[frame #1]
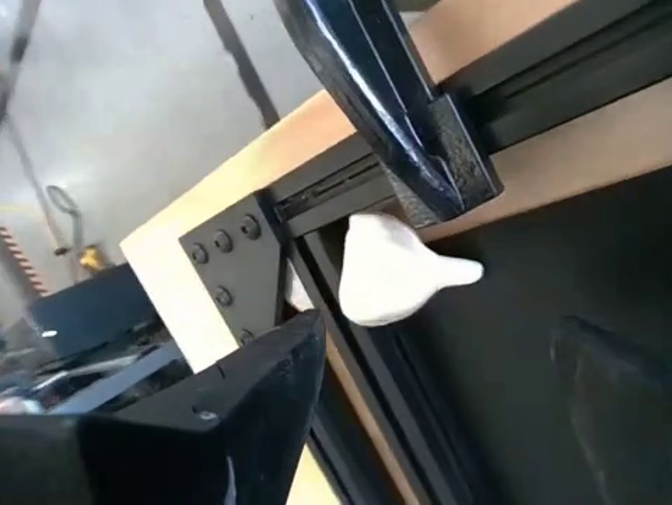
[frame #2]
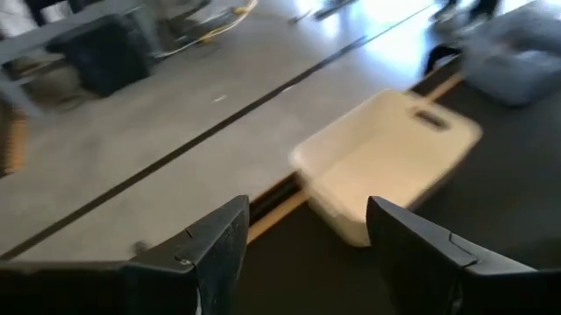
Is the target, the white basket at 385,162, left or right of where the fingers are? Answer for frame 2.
right
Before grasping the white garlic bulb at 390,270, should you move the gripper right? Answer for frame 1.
no
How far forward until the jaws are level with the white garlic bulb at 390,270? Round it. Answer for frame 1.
approx. 3 cm
